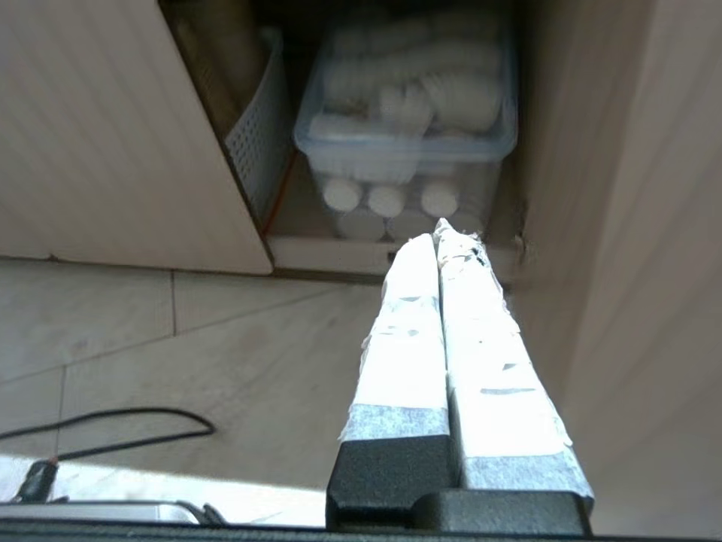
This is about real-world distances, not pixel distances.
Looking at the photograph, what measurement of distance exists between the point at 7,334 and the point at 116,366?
0.239m

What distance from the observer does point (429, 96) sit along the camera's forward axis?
28.22 inches

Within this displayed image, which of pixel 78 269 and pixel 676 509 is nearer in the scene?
pixel 676 509

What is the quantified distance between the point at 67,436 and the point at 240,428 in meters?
0.276

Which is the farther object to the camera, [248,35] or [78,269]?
[78,269]

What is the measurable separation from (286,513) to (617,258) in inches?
21.86

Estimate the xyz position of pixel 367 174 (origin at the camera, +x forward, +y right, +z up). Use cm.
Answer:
(70.5, 1.0, 14.0)

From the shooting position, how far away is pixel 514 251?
0.747 metres

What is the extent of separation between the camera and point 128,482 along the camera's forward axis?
73.4 cm

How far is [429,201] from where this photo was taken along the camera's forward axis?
0.739m

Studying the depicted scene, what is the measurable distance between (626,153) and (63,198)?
78.0 cm

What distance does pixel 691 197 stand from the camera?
0.256 m

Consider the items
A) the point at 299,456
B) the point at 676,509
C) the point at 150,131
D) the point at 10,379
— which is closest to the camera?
the point at 676,509

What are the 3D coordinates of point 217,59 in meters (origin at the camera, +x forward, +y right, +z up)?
(0.762, -0.219, 0.325)

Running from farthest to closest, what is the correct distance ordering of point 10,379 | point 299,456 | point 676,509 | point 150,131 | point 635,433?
1. point 10,379
2. point 299,456
3. point 150,131
4. point 635,433
5. point 676,509

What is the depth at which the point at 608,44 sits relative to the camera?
0.368 meters

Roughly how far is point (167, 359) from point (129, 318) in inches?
4.96

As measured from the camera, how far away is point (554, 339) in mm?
543

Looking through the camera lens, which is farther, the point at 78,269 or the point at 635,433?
the point at 78,269

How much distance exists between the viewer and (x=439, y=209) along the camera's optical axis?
74.4 centimetres

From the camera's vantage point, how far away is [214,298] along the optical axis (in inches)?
36.03

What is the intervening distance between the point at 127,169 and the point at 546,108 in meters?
0.561

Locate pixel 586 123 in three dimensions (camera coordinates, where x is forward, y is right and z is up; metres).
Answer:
(0.422, 0.203, 0.133)
